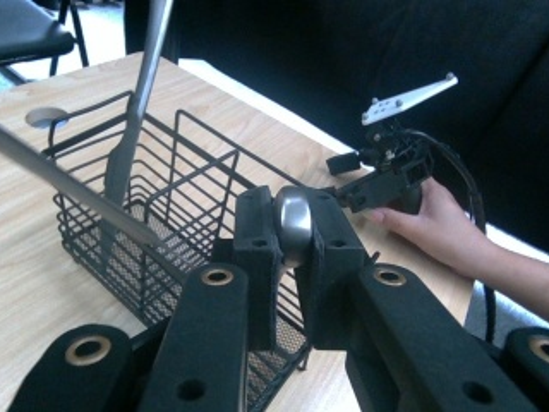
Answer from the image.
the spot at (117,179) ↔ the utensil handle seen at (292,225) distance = 8.6 inches
